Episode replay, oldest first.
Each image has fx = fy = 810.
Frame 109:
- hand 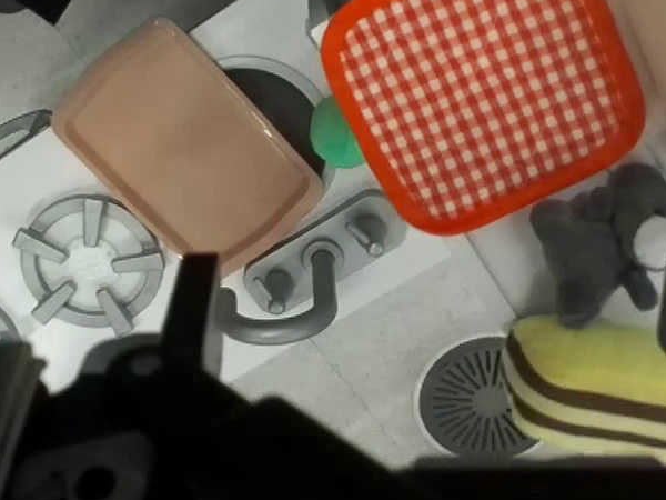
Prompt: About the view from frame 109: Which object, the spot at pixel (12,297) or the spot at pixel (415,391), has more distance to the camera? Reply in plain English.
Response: Between the spot at pixel (415,391) and the spot at pixel (12,297), the one that lies farther from the camera is the spot at pixel (415,391).

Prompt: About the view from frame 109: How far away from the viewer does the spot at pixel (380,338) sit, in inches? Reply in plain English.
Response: The camera sees the spot at pixel (380,338) at a depth of 51.0 in.

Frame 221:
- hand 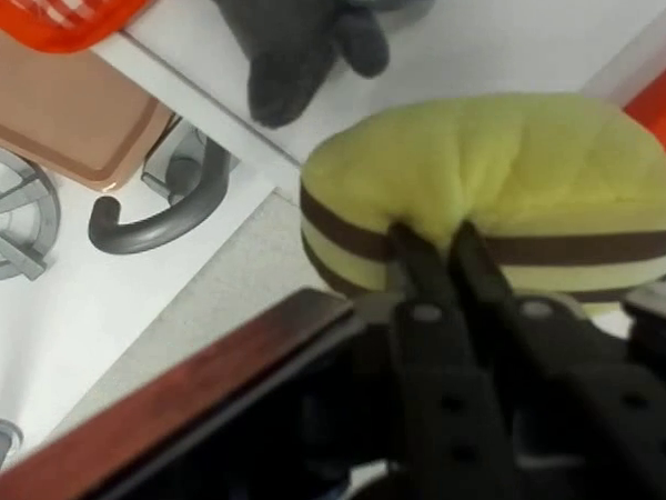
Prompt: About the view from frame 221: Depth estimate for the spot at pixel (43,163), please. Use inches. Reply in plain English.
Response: From where the picture was taken, the spot at pixel (43,163) is about 24.4 in away.

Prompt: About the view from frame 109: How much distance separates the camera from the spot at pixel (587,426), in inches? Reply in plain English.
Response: The camera is separated from the spot at pixel (587,426) by 12.6 in.

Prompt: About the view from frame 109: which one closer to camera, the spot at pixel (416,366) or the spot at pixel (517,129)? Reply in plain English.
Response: Looking at the spot at pixel (416,366) and the spot at pixel (517,129), what sits nearer the lens is the spot at pixel (517,129).

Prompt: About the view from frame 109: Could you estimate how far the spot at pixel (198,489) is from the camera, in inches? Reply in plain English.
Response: The z-distance from the camera to the spot at pixel (198,489) is 3.8 in.

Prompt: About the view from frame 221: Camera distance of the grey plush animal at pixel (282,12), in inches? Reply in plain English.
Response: The distance between the lens and the grey plush animal at pixel (282,12) is 7.2 in.

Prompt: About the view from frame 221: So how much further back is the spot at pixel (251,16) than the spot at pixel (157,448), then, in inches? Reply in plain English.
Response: Along the optical axis, the spot at pixel (251,16) lies beyond the spot at pixel (157,448) by 3.6 in.

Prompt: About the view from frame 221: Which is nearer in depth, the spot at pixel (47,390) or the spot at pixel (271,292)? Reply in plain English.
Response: In the depth comparison of the spot at pixel (47,390) and the spot at pixel (271,292), the closer one is the spot at pixel (47,390).

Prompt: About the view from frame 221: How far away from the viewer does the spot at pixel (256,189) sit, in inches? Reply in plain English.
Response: The spot at pixel (256,189) is at a depth of 25.4 in.

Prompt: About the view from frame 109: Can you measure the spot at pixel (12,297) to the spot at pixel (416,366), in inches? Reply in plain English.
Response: The spot at pixel (416,366) lies at a distance from the spot at pixel (12,297) of about 28.2 in.

